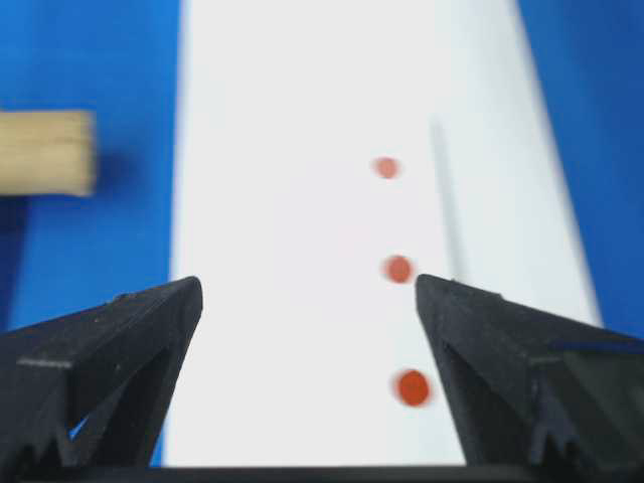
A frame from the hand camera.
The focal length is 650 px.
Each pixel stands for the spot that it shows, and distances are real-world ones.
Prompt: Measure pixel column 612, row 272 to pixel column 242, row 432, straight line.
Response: 22.6 centimeters

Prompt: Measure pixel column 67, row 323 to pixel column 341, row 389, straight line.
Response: 22.1 centimeters

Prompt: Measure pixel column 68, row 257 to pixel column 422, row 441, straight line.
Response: 19.7 centimeters

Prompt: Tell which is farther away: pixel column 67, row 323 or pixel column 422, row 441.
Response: pixel column 422, row 441

